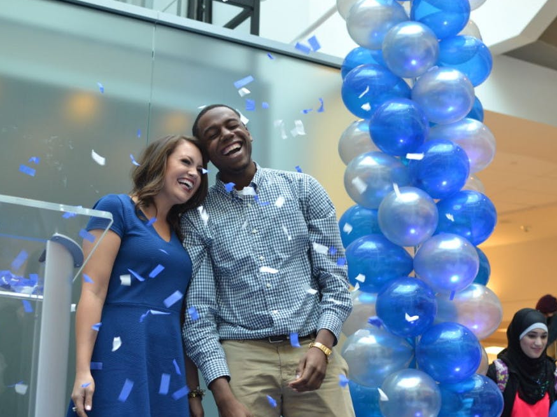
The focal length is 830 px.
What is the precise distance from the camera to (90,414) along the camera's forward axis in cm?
203

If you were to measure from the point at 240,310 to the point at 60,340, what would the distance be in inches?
26.5

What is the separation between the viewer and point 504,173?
7943mm

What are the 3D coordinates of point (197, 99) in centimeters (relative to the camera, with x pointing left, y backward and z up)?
(39, -397, 52)

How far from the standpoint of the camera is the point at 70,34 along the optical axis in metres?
3.71

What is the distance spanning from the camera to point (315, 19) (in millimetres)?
5572

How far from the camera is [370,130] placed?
317cm

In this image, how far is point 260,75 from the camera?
419cm

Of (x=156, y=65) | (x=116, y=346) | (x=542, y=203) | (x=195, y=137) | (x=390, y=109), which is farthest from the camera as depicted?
(x=542, y=203)

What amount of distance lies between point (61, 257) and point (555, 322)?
14.1 feet

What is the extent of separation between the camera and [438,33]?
10.9 ft

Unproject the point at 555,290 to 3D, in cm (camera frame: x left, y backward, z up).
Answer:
(-364, -1096, -108)

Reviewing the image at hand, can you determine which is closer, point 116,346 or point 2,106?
point 116,346

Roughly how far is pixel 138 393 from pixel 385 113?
4.97 feet

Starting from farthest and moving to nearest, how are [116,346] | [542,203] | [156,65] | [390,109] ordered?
[542,203] > [156,65] > [390,109] > [116,346]

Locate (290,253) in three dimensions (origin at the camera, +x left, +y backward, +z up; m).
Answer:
(-0.03, -2.38, -0.13)

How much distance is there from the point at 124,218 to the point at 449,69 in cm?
155

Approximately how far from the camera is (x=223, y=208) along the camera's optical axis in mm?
2464

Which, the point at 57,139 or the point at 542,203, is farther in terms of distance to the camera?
the point at 542,203

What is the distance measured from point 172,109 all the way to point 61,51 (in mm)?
560

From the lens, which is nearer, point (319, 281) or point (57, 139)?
point (319, 281)

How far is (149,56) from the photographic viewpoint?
153 inches

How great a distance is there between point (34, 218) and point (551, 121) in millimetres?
5174
